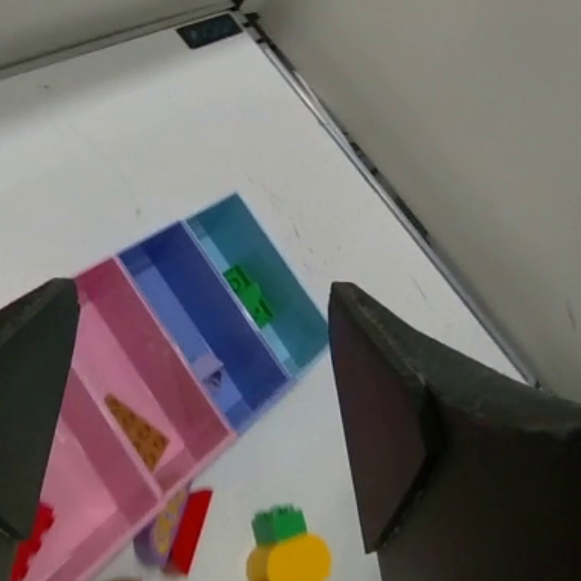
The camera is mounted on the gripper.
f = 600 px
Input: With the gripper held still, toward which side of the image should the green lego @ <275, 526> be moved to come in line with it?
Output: left
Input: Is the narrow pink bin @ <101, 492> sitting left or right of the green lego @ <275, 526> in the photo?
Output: left
